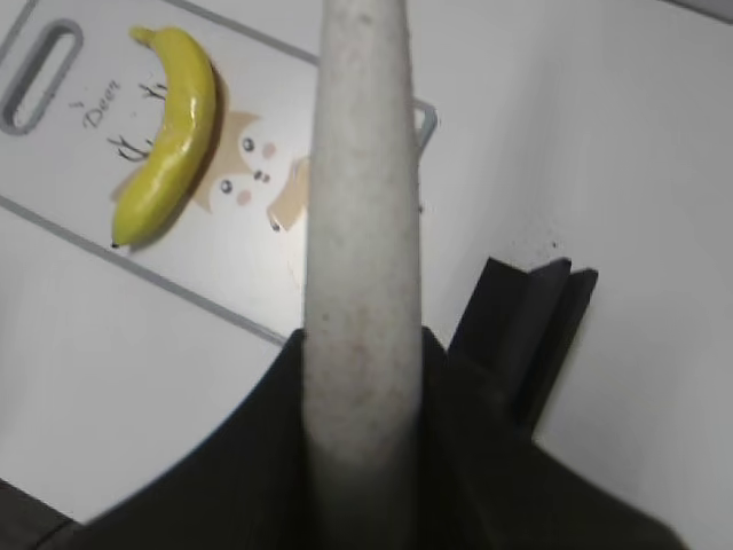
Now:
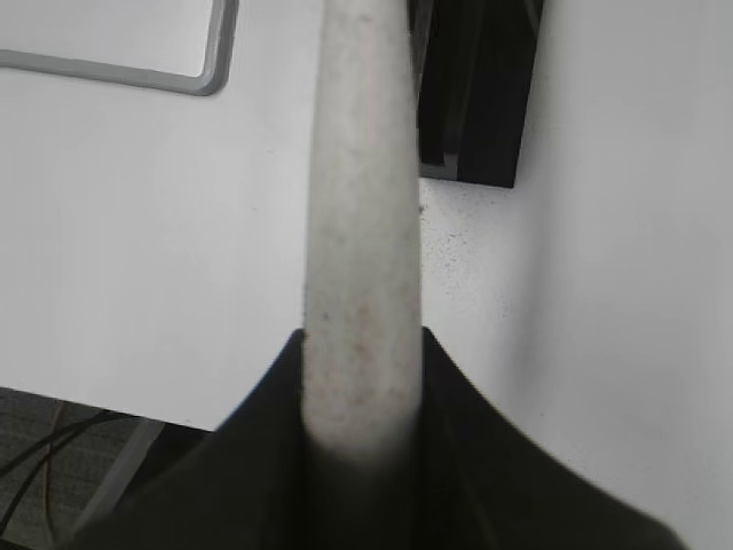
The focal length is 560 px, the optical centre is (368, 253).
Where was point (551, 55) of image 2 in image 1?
[554, 412]
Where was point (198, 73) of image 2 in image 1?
hidden
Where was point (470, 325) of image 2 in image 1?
out of view
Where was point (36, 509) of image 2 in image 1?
out of view
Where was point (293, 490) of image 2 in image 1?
on the gripper
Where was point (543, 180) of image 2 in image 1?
hidden
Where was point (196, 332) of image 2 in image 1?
hidden
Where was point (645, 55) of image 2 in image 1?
[617, 434]
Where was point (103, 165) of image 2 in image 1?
[215, 384]
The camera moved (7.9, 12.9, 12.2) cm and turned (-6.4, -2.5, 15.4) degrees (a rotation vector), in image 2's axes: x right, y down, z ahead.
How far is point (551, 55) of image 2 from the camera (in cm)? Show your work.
Match in image 1: (554, 412)
Lens distortion: small
Corrected for the turn = (554, 412) rotated by (6.4, 2.5, -15.4) degrees = (605, 291)
Disparity in y = 291 - 55 = 236 px
Pixels from centre = 291 - 253 = 38 px
Depth = (focal length * move down - pixels from centre * move ahead) / disparity = (560 * 12.9 - 38 * 12.2) / 236 = (7224 - 463.6) / 236 = 6760.4 / 236 = 28.6 cm
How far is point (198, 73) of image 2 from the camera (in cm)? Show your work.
Match in image 1: hidden, so can't triangulate
Depth by eye ~ 31.4 cm
